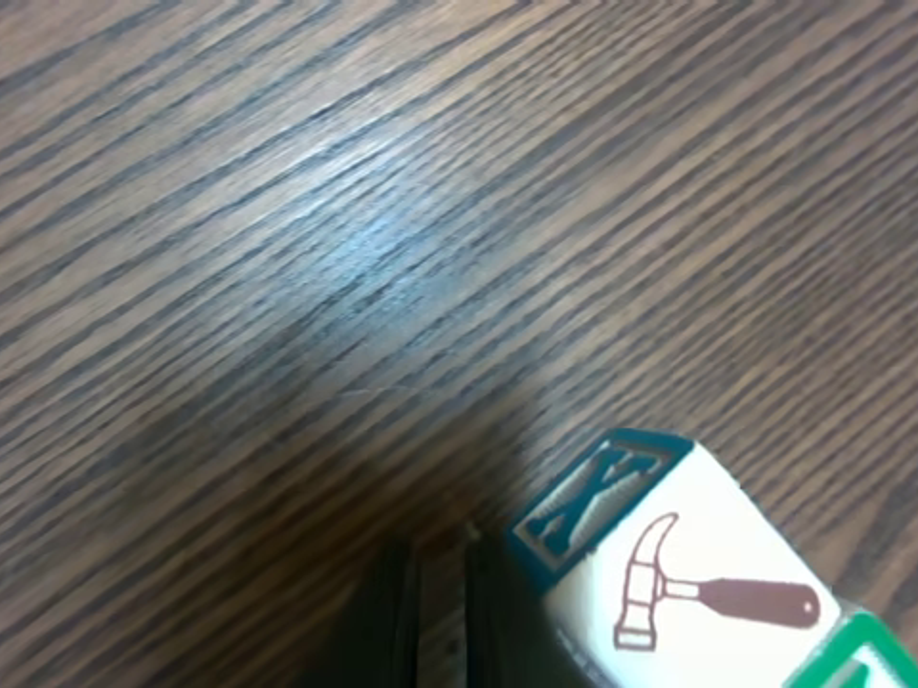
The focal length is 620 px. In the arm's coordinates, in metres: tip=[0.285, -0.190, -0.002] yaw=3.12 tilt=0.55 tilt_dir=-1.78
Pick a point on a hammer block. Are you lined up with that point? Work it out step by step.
Hammer block: at (676, 572)
Spot straight below the gripper: (424, 551)
Offset right in the picture ≈ 0.028 m
Offset up in the picture ≈ 0.004 m
Picture right, in the arm's axes = (cos(yaw), sin(yaw)) = (cos(3.12), sin(3.12)) = (-1.000, 0.022)
Picture up, in the arm's axes = (-sin(yaw), cos(yaw)) = (-0.022, -1.000)
Move = offset right · picture right + offset up · picture up = 0.028 · (-1.000, 0.022) + 0.004 · (-0.022, -1.000) = (-0.028, -0.003) m
New position = tip + move = (0.285, -0.190) + (-0.028, -0.003) = (0.257, -0.193) m
Length of the move = √((-0.028)² + (-0.003)²) = 0.028 m
Lined up (within 0.02 m)? 0.028 ≥ 0.02, so no
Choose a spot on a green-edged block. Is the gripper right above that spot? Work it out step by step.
Green-edged block: at (873, 658)
Spot straight below the gripper: (424, 551)
Offset right in the picture ≈ 0.053 m
Offset up in the picture ≈ -0.007 m
Picture right, in the arm's axes = (cos(yaw), sin(yaw)) = (cos(3.12), sin(3.12)) = (-1.000, 0.022)
Picture up, in the arm's axes = (-sin(yaw), cos(yaw)) = (-0.022, -1.000)
Move = offset right · picture right + offset up · picture up = 0.053 · (-1.000, 0.022) + (-0.007) · (-0.022, -1.000) = (-0.053, 0.008) m
New position = tip + move = (0.285, -0.190) + (-0.053, 0.008) = (0.232, -0.182) m
Length of the move = √((-0.053)² + 0.008²) = 0.054 m
Lined up (within 0.02 m)? 0.054 ≥ 0.02, so no
